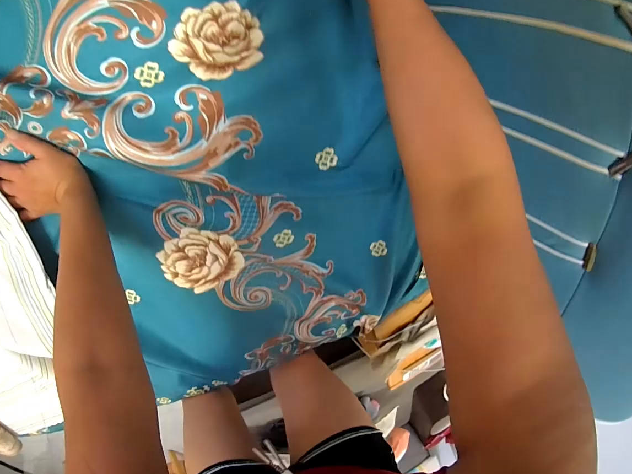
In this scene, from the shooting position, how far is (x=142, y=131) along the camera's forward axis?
31.5 centimetres

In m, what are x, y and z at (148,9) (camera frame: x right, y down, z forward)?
(-0.164, -0.228, 0.254)

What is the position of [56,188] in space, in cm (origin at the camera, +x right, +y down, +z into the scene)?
(-30.3, -4.8, 30.9)

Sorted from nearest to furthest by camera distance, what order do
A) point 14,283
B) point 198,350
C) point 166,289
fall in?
point 14,283
point 166,289
point 198,350

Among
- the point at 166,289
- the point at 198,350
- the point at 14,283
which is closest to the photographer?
the point at 14,283

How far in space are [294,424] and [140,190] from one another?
1.682 ft

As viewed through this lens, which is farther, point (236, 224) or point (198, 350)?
point (198, 350)

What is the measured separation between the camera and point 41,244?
1.126 ft

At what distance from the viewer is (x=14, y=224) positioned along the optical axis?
29.6 cm

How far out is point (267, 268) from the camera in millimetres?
502

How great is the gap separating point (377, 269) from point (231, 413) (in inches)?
16.40

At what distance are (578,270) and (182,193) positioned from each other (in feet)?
1.672

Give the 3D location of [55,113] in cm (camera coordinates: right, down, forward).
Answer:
(-26.0, -11.8, 24.9)

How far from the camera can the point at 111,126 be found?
28.5cm

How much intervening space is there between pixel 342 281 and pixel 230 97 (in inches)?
13.77

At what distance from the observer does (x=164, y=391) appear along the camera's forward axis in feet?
1.920

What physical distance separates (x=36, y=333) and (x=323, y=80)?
0.497m

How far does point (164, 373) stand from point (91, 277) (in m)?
0.368

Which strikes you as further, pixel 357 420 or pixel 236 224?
pixel 357 420

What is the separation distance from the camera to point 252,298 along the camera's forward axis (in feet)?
1.709

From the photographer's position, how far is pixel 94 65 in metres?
0.262

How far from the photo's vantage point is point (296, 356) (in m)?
0.657
